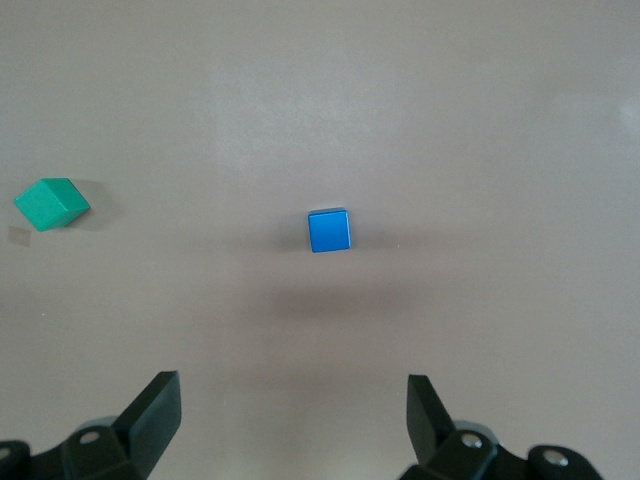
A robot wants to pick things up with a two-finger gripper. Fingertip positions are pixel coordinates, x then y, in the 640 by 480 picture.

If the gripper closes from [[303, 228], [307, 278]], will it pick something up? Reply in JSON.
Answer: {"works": false, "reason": "finger_hits_object"}

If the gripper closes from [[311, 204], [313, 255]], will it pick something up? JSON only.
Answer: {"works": true}

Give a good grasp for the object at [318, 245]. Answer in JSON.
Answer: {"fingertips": [[302, 231], [355, 225]]}

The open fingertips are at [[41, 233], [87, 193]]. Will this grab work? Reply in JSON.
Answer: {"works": true}

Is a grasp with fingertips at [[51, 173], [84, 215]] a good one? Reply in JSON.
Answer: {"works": true}

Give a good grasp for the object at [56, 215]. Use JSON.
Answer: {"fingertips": [[31, 180], [79, 229]]}

